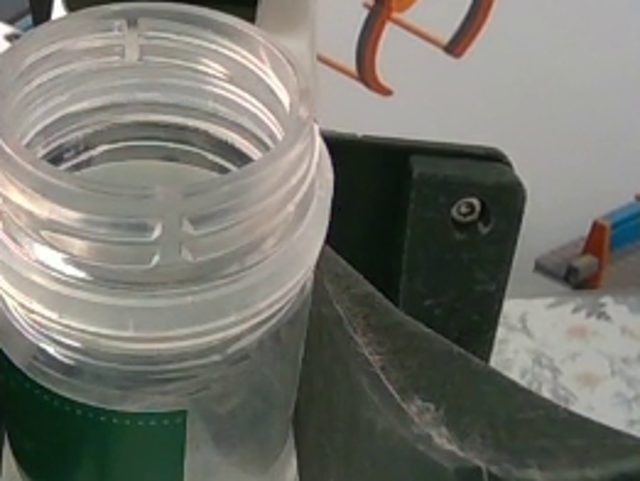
Estimate the camera's range to the green-labelled bottle at pixel <148, 121>.
Answer: Around 12.4 cm.
Okay, how far behind the point at <145, 374> does the point at <400, 87> sit?
Answer: Around 74.1 cm.
Find the distance between the point at <204, 246> and the camera.
Answer: Around 10.8 cm.
What distance is the point at <28, 106> from the camera at?
Answer: Around 11.6 cm.
what is distance of the point at <570, 177> to the camera
Answer: Around 93.8 cm.
How much distance separates the camera from the point at <533, 280>?
Answer: Around 100.5 cm.
What distance separates the point at <400, 87> from the green-labelled bottle at pixel <148, 121>?
Answer: Around 74.4 cm.
How far from the camera would you say the point at <518, 57> is?
Answer: Around 85.5 cm.
